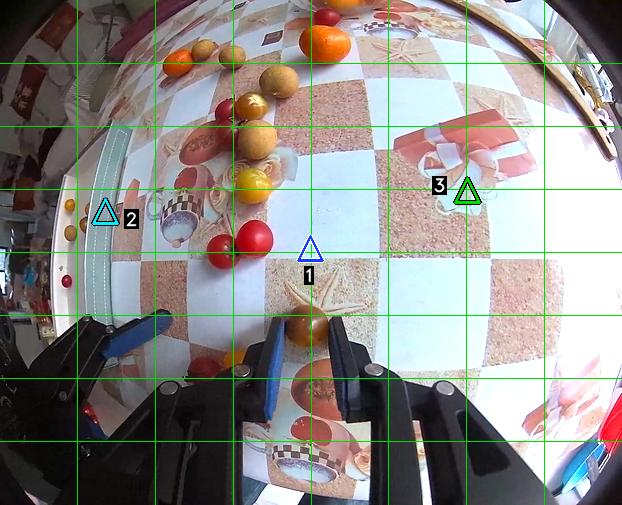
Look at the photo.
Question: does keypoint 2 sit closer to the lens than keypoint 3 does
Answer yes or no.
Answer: No.

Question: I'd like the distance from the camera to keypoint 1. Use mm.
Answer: Around 134 mm.

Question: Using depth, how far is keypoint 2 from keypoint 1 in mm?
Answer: Close to 234 mm.

